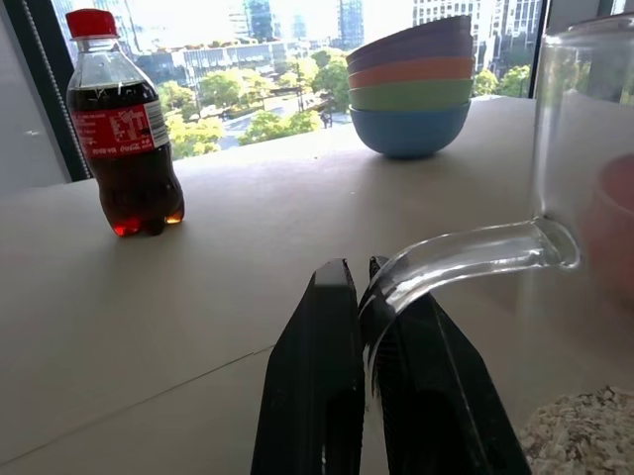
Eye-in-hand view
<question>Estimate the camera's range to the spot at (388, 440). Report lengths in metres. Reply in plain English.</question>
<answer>0.070 meters from the camera.</answer>
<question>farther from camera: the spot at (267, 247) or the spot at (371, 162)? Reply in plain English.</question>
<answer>My answer is the spot at (371, 162).</answer>
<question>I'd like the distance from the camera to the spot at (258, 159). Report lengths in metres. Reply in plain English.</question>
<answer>I'd say 0.474 meters.</answer>
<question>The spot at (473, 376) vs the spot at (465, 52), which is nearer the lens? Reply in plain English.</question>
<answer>The nearer one is the spot at (473, 376).</answer>
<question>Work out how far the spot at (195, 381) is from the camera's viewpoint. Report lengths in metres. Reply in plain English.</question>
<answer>0.157 meters.</answer>
